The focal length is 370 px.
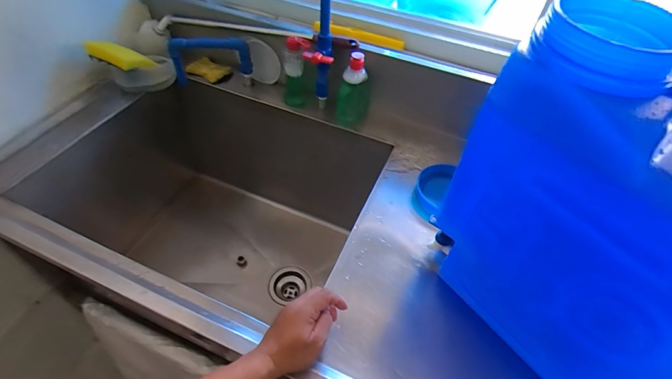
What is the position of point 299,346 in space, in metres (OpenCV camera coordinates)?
(-0.045, 0.191, 0.449)

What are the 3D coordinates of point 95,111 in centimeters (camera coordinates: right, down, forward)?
(-53.8, -17.5, 82.5)

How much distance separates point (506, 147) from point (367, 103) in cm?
50.4

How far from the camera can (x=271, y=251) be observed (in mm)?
1087

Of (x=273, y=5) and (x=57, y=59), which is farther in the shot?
(x=273, y=5)

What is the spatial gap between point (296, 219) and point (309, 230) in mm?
50

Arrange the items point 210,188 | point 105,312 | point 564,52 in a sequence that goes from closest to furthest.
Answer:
point 564,52 < point 105,312 < point 210,188

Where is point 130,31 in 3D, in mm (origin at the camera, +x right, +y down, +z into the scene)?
(-484, -371, 868)

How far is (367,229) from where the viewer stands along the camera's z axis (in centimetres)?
65.9

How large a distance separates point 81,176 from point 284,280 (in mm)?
546

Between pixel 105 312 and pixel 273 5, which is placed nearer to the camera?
pixel 105 312

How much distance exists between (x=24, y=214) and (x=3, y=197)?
85 millimetres

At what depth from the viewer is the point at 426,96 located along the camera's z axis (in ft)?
2.571

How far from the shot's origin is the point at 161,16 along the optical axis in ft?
3.057

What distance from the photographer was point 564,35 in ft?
1.047

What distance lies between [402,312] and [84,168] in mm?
726

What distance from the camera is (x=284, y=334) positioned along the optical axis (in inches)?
17.89

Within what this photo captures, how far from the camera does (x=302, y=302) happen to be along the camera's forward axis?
488 mm

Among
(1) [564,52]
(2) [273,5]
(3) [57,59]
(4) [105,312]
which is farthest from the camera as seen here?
(2) [273,5]

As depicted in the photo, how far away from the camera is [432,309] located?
0.603m

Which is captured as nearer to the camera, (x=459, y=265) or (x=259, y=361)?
(x=259, y=361)

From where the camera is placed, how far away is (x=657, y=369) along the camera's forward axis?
353 mm

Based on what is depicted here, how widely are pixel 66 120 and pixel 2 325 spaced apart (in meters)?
0.484
